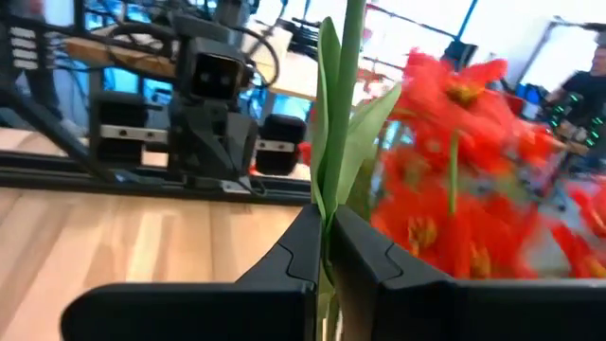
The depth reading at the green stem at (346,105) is 0.104 m.
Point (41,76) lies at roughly 1.333 m from the camera.
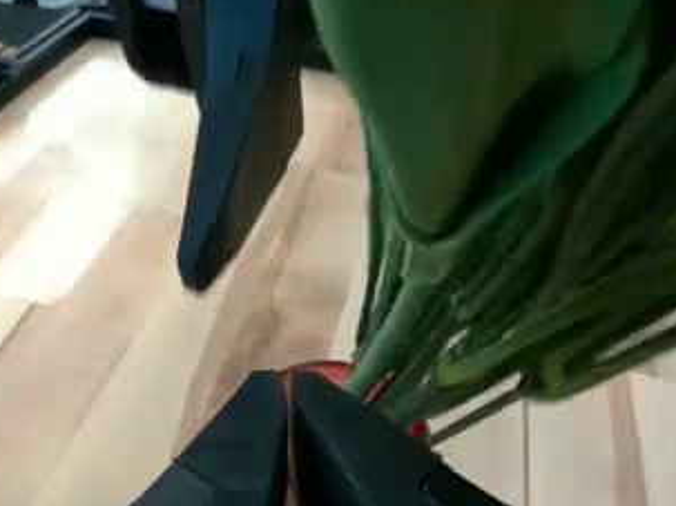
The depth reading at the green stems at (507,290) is 0.112 m.
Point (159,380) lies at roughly 0.302 m from the camera.
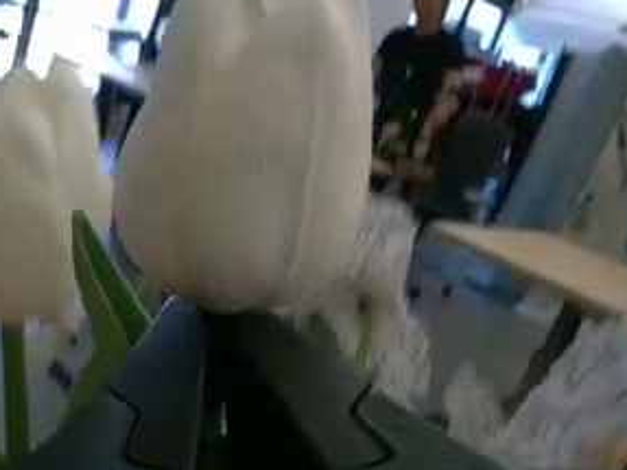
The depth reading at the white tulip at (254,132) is 0.094 m.
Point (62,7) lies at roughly 4.540 m from the camera.
